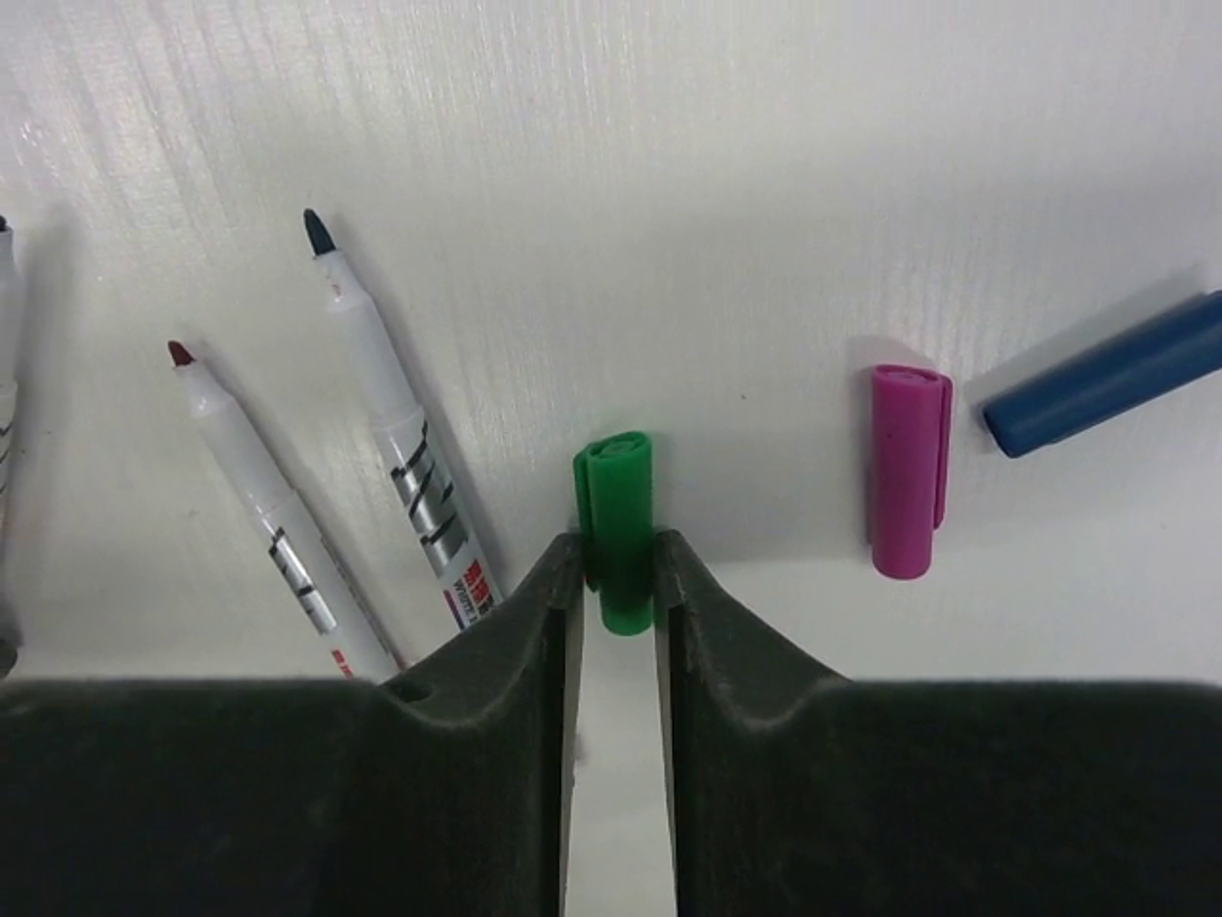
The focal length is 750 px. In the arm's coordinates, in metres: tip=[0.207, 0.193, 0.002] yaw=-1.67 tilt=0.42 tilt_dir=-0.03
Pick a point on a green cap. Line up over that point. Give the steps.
Green cap: pixel (613, 469)
Where the gripper would land: (617, 548)
Error right in the image ≈ 0.000 m
Error up in the image ≈ 0.024 m
Image right, in the arm's axes = (cos(yaw), sin(yaw)) = (cos(-1.67), sin(-1.67)) = (-0.099, -0.995)
Image up, in the arm's axes = (-sin(yaw), cos(yaw)) = (0.995, -0.099)
Move = error right · image right + error up · image up = 0.000 · (-0.099, -0.995) + 0.024 · (0.995, -0.099) = (0.024, -0.002) m
New position = tip + move = (0.207, 0.193) + (0.024, -0.002) = (0.231, 0.191) m
Length of the move = √(0.024² + (-0.002)²) = 0.024 m
Already lined up (within 0.02 m)? 0.024 ≥ 0.02, so no
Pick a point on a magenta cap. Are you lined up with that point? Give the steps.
Magenta cap: pixel (909, 428)
Where the gripper would land: (617, 548)
Error right in the image ≈ 0.049 m
Error up in the image ≈ 0.031 m
Image right, in the arm's axes = (cos(yaw), sin(yaw)) = (cos(-1.67), sin(-1.67)) = (-0.099, -0.995)
Image up, in the arm's axes = (-sin(yaw), cos(yaw)) = (0.995, -0.099)
Move = error right · image right + error up · image up = 0.049 · (-0.099, -0.995) + 0.031 · (0.995, -0.099) = (0.026, -0.052) m
New position = tip + move = (0.207, 0.193) + (0.026, -0.052) = (0.233, 0.141) m
Length of the move = √(0.026² + (-0.052)²) = 0.058 m
Lined up (within 0.02 m)? 0.058 ≥ 0.02, so no
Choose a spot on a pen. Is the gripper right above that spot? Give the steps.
Pen: pixel (298, 549)
Where the gripper would land: (617, 548)
Error right in the image ≈ -0.061 m
Error up in the image ≈ 0.005 m
Image right, in the arm's axes = (cos(yaw), sin(yaw)) = (cos(-1.67), sin(-1.67)) = (-0.099, -0.995)
Image up, in the arm's axes = (-sin(yaw), cos(yaw)) = (0.995, -0.099)
Move = error right · image right + error up · image up = -0.061 · (-0.099, -0.995) + 0.005 · (0.995, -0.099) = (0.011, 0.060) m
New position = tip + move = (0.207, 0.193) + (0.011, 0.060) = (0.218, 0.253) m
Length of the move = √(0.011² + 0.060²) = 0.061 m
Lined up (within 0.02 m)? 0.061 ≥ 0.02, so no
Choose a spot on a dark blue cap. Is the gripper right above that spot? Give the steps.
Dark blue cap: pixel (1173, 348)
Where the gripper would land: (617, 548)
Error right in the image ≈ 0.090 m
Error up in the image ≈ 0.045 m
Image right, in the arm's axes = (cos(yaw), sin(yaw)) = (cos(-1.67), sin(-1.67)) = (-0.099, -0.995)
Image up, in the arm's axes = (-sin(yaw), cos(yaw)) = (0.995, -0.099)
Move = error right · image right + error up · image up = 0.090 · (-0.099, -0.995) + 0.045 · (0.995, -0.099) = (0.036, -0.094) m
New position = tip + move = (0.207, 0.193) + (0.036, -0.094) = (0.243, 0.099) m
Length of the move = √(0.036² + (-0.094)²) = 0.101 m
Lined up (within 0.02 m)? 0.101 ≥ 0.02, so no
